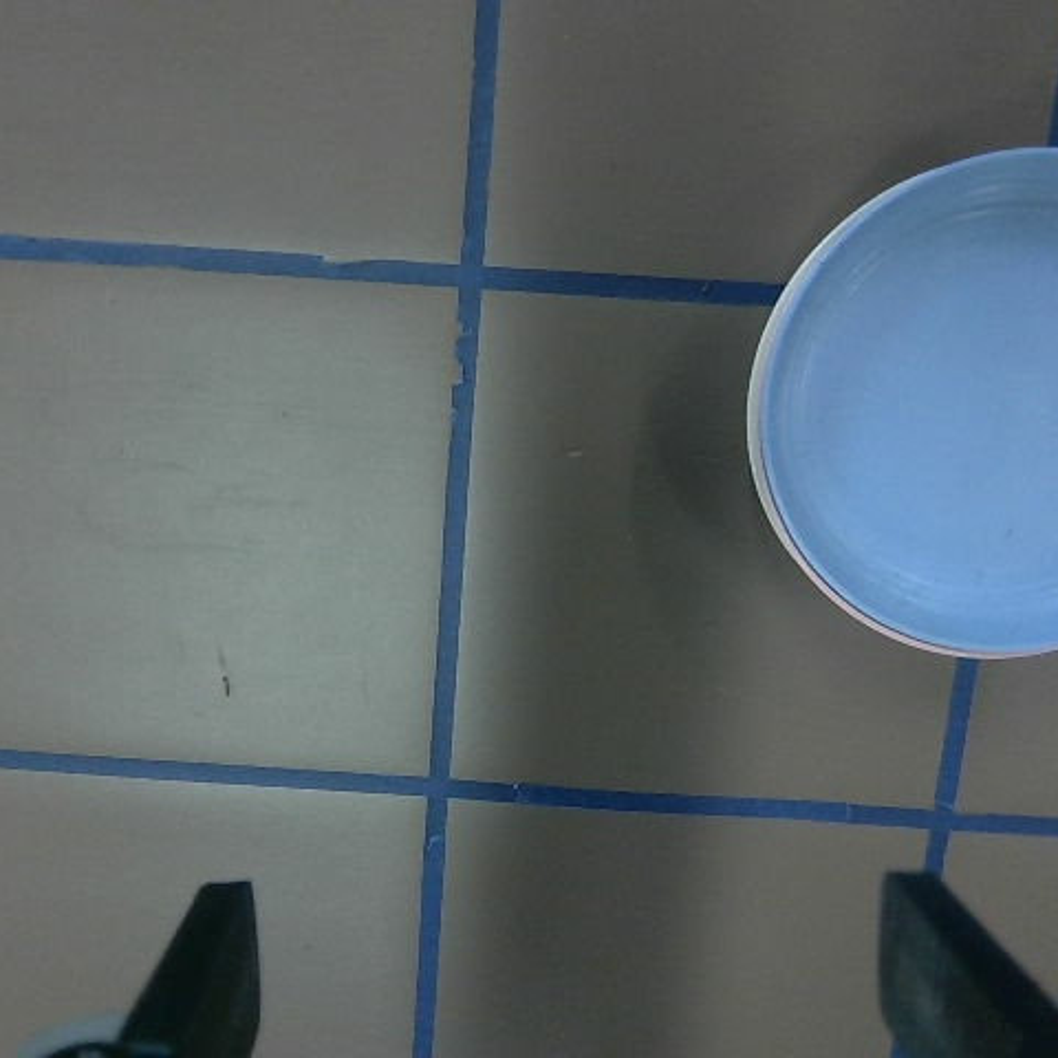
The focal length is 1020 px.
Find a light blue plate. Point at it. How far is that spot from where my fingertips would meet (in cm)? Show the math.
Where the fingertips would meet: pixel (560, 898), depth ~ 16.0 cm
Light blue plate: pixel (968, 391), depth ~ 44.2 cm
Forward = object depth - fingertip depth = 44.2 - 16.0 = 28.2 cm
Right of the fingertips ~ 19.8 cm
Down from the fingertips ~ -11.7 cm
Distance = sqrt(forward**2 + right**2 + down**2) = sqrt(28.2**2 + 19.8**2 + (-11.7)**2) = 36.4 cm
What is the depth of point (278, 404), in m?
0.457
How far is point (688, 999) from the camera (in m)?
0.513
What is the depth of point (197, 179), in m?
0.438
